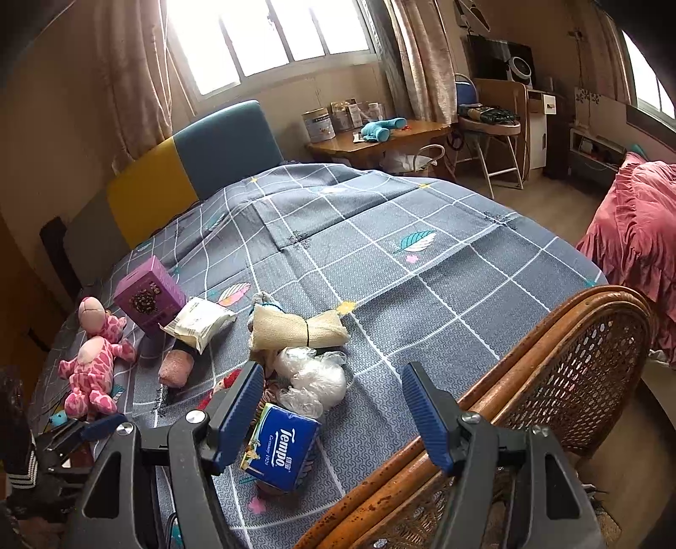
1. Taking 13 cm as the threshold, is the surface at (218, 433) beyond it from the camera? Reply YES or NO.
NO
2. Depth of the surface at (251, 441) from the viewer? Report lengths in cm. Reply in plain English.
The estimated depth of the surface at (251, 441) from the camera is 20.4 cm.
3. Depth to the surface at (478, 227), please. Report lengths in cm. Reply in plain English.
The surface at (478, 227) lies at roughly 38.3 cm from the camera.
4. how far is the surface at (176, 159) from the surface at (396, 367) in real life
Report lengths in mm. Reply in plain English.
The real-world distance between the surface at (396, 367) and the surface at (176, 159) is approximately 1051 mm.
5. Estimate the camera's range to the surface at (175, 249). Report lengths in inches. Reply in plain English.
Relative to the camera, the surface at (175, 249) sits at a depth of 26.1 in.
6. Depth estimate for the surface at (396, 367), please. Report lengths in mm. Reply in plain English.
The z-distance from the camera to the surface at (396, 367) is 249 mm.
